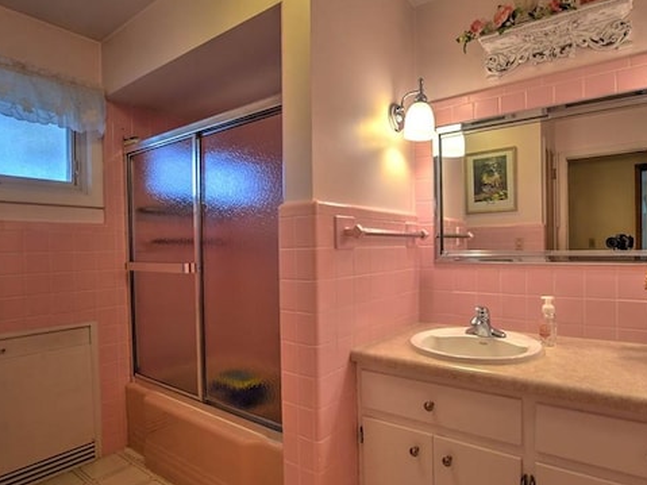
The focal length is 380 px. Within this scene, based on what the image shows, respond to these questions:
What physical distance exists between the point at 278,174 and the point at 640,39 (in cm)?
144

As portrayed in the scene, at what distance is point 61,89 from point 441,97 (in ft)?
6.13

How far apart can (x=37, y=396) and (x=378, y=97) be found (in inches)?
84.7

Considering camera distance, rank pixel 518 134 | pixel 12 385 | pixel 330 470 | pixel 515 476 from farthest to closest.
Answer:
pixel 12 385, pixel 518 134, pixel 330 470, pixel 515 476

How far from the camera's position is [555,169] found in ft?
4.96

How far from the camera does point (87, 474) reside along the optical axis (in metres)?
1.97

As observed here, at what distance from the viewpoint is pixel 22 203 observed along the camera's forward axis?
195 centimetres

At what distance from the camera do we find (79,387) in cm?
208

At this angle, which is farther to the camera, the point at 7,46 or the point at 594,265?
the point at 7,46

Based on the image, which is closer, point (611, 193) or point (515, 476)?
point (515, 476)

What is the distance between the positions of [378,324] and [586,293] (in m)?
0.83

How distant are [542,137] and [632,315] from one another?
777 mm

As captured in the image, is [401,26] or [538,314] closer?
[538,314]

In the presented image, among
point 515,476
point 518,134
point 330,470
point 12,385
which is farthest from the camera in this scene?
point 12,385

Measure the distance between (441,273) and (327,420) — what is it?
86 centimetres

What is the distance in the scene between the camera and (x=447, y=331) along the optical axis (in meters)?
1.58

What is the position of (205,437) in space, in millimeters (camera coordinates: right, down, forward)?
(-510, 858, 1694)

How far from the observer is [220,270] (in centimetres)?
187

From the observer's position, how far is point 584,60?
144cm

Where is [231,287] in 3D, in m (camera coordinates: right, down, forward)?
(-0.42, 0.21, 1.83)

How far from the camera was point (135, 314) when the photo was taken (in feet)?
7.56

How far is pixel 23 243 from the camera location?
6.37 ft

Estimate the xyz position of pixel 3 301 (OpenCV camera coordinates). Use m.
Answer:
(-1.48, 0.28, 1.89)
